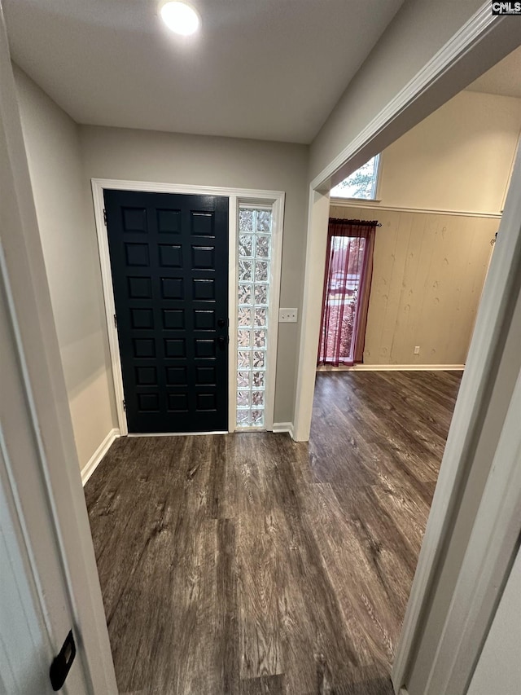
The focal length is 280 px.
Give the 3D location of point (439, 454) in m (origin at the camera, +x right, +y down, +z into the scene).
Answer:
(1.63, 0.97, 2.56)

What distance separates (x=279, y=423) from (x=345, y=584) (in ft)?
4.79

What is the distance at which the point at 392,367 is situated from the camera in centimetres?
472

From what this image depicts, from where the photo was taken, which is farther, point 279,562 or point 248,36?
point 279,562

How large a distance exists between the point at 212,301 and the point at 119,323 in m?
0.83

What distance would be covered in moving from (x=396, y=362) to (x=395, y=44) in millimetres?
4279

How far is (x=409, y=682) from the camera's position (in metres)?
1.05

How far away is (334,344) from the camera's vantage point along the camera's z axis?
4.50 meters

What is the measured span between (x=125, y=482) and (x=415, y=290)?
15.2 feet

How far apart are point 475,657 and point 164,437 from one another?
2.46 metres

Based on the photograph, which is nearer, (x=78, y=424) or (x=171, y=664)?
(x=171, y=664)

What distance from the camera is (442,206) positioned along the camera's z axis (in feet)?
13.7

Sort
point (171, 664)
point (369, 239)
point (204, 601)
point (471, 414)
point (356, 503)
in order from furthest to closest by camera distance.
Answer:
1. point (369, 239)
2. point (356, 503)
3. point (204, 601)
4. point (171, 664)
5. point (471, 414)

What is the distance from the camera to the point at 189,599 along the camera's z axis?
1362mm

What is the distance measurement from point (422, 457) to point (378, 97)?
8.55 ft

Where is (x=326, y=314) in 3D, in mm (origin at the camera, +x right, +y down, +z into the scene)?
(1021, -514, 4312)

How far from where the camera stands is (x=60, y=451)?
50 cm

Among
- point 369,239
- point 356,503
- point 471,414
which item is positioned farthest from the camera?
point 369,239

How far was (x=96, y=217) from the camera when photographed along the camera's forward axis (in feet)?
7.20

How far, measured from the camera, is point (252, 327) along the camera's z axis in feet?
8.60

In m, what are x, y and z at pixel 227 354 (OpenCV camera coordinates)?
(-0.30, 0.07, 2.58)

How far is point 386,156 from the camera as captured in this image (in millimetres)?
3955

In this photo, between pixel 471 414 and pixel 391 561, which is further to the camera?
pixel 391 561
